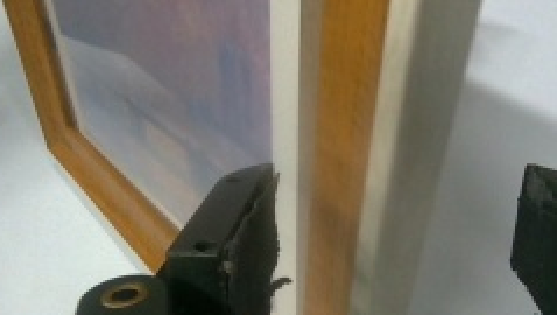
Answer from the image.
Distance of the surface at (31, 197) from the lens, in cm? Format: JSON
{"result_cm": 31.5}
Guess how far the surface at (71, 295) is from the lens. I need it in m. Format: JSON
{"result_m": 0.257}
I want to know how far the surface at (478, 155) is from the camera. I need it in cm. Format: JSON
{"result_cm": 22.8}
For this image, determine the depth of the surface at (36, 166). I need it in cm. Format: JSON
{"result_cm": 33.3}
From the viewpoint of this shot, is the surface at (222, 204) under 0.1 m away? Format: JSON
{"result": true}
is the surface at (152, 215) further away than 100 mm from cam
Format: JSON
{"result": true}
